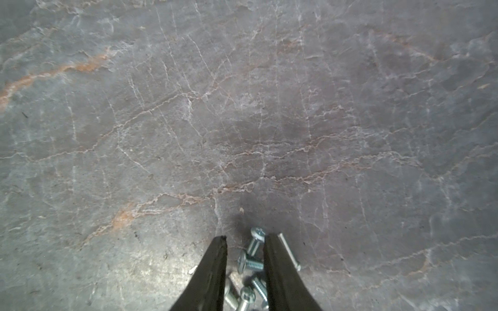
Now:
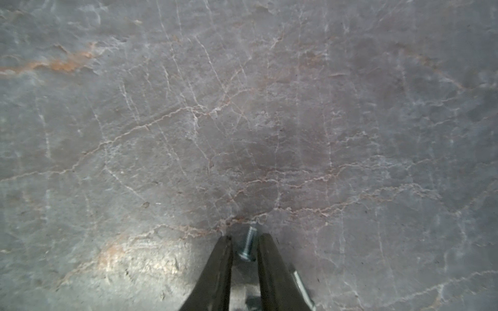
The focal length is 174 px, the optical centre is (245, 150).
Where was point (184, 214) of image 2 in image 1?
[182, 184]
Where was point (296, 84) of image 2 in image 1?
[275, 68]
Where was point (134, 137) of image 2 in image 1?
[140, 121]
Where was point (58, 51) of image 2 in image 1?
[82, 56]
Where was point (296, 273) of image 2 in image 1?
[281, 235]
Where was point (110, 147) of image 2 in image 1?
[121, 129]
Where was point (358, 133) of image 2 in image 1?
[335, 107]
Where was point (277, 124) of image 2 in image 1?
[260, 103]
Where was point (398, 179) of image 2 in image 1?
[376, 148]
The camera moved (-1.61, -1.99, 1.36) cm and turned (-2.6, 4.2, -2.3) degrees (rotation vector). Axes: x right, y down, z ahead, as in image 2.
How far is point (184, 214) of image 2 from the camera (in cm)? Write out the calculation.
Match in image 1: (182, 184)
Lens distortion: small
Corrected for the turn = (182, 184) rotated by (2.6, -4.2, 2.3) degrees = (166, 174)
Shift in y = 174 - 214 = -40 px
Pixels from centre = 174 - 150 = 24 px
Depth = (focal length · move down - pixels from centre · move ahead) / shift = (174 · (-1.99) - 24 · 1.36) / (-40) = (-346.26 - 32.64) / (-40) = -378.9 / (-40) = 9.5 cm
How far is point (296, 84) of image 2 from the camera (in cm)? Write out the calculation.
Match in image 1: (275, 68)
Lens distortion: small, but non-square pixels can throw off triangulation
Depth by eye ≈ 10.2 cm
